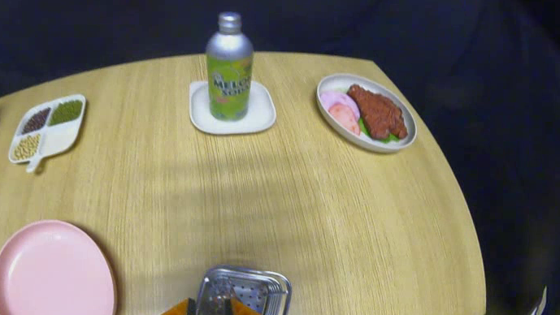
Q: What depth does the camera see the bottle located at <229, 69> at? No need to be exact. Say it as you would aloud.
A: thirty-two centimetres
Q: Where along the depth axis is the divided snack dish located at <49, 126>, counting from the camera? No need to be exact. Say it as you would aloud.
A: thirty-four centimetres
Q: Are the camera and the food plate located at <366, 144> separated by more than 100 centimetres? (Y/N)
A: N
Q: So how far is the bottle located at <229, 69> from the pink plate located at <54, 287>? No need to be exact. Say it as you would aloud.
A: thirty-nine centimetres
